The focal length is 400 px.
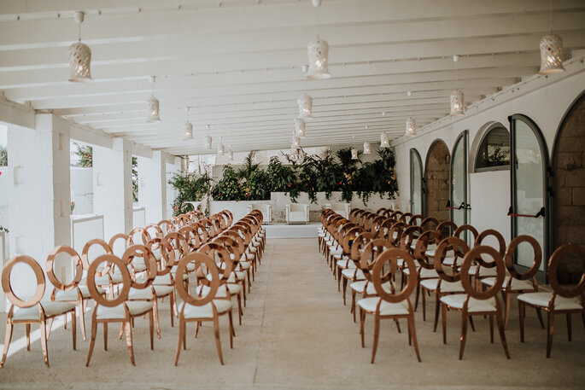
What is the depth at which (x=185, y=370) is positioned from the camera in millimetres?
3398

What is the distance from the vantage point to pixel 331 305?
5211mm

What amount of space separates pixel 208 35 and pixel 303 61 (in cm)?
116

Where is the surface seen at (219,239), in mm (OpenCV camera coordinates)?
(-905, 547, 4910)

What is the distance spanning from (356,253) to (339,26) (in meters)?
2.50

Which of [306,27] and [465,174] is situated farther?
[465,174]

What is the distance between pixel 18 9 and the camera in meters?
3.28

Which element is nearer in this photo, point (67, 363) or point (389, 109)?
point (67, 363)

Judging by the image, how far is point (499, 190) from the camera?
759cm

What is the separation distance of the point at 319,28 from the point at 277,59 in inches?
32.9

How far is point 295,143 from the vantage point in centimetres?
984

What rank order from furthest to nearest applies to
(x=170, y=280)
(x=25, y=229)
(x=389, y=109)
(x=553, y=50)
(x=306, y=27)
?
(x=389, y=109), (x=25, y=229), (x=170, y=280), (x=306, y=27), (x=553, y=50)

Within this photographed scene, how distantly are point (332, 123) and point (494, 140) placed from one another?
11.7 feet

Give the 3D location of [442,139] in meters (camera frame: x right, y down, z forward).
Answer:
(3.91, -1.44, 10.35)

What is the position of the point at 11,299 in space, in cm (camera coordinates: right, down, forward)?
(-249, 92, 353)

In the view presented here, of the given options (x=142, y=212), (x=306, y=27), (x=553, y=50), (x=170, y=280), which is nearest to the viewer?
(x=553, y=50)

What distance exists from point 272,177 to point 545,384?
12951 mm

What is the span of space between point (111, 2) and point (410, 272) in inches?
134

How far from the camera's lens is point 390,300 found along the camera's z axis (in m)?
3.47

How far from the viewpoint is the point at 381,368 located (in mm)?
3367

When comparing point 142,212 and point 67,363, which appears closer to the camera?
point 67,363

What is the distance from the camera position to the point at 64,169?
662 centimetres

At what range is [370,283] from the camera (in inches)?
169
